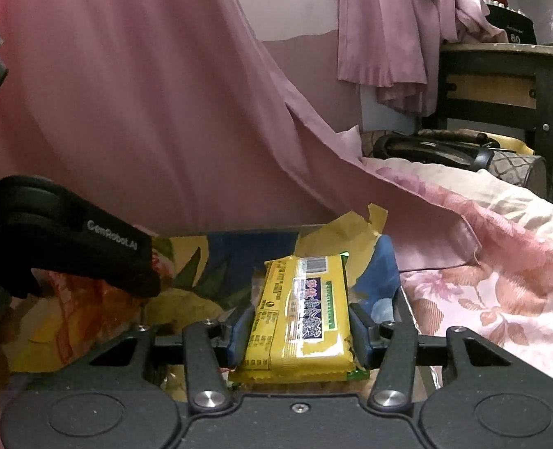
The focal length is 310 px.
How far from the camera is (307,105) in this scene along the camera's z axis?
0.321 metres

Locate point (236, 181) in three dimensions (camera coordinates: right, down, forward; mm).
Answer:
(-45, -48, 336)

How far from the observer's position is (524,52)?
374 millimetres

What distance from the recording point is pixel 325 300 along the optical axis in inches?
5.16

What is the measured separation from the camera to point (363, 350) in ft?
0.299

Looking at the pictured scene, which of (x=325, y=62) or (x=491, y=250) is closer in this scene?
(x=491, y=250)

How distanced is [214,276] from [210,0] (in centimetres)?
27.7

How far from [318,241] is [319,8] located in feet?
1.573

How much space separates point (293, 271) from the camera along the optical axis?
15.1 cm

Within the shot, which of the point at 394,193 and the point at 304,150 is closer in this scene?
the point at 394,193

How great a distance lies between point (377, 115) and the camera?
2.046 ft

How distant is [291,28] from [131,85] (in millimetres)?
337

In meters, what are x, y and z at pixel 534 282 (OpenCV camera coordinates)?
(0.216, 0.047, 0.187)

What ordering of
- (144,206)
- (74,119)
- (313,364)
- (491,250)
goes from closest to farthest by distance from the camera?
(313,364) → (491,250) → (74,119) → (144,206)

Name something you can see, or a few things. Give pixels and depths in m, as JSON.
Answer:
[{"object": "dark bag", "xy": [441, 151], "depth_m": 0.397}, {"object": "dark wooden table", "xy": [502, 85], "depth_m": 0.471}, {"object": "floral pink bed cover", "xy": [523, 274], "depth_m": 0.196}, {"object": "yellow snack bar pack", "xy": [303, 294], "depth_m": 0.136}]

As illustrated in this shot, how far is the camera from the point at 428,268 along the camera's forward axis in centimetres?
23.6

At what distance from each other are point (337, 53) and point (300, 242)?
0.433 meters

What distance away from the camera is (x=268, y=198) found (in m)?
0.337
